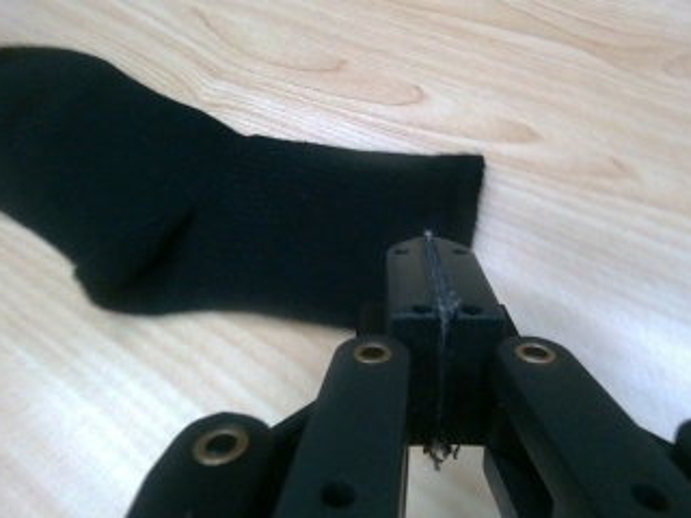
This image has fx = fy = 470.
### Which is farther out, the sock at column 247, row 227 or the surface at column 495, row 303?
sock at column 247, row 227

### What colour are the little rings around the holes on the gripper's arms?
They are a brassy gold colour.

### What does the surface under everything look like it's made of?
It looks like light wood or a wood-grain laminate.

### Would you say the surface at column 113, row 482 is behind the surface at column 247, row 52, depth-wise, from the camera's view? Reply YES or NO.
NO

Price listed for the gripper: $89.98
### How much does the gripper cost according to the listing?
The gripper is listed at $89.98.

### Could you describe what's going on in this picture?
A dark sock lies flat on a pale surface with a wood-grain pattern. In the foreground, a black mechanical gripper with its jaws closed reaches in from the bottom, overlapping the sock near its open end.

